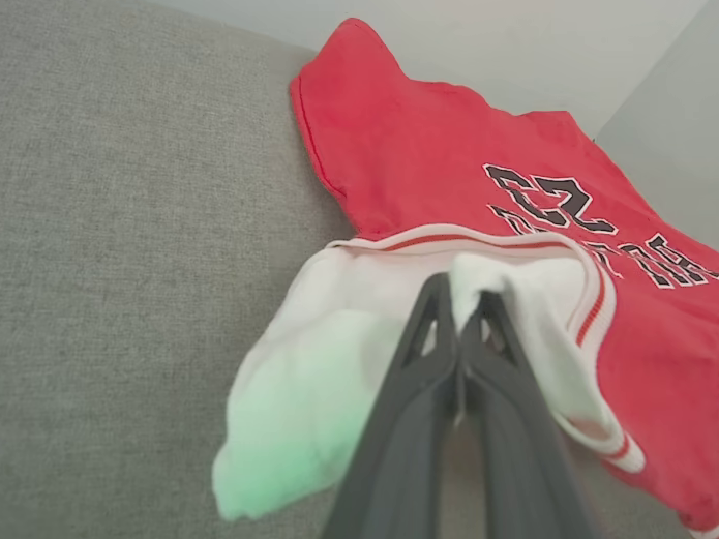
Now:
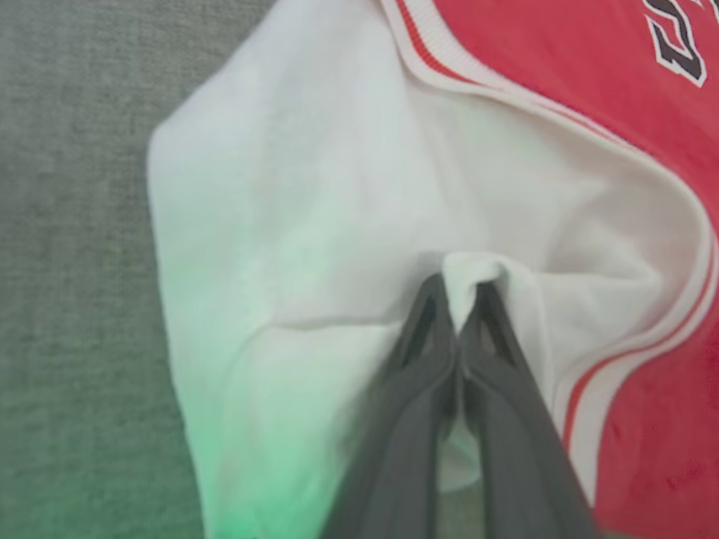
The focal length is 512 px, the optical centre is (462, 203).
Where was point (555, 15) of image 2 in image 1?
hidden
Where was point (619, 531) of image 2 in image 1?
out of view
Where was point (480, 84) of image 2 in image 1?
hidden
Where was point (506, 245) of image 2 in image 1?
hidden
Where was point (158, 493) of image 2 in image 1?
out of view
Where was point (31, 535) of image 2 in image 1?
out of view
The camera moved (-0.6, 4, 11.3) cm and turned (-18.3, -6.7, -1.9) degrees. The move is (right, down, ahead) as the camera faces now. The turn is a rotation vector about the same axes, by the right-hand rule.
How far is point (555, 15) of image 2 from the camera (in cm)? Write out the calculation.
In image 1: hidden, so can't triangulate
Depth by eye ≈ 14.3 cm
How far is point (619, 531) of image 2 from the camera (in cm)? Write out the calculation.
In image 1: out of view, so can't triangulate
Depth by eye ≈ 10.7 cm
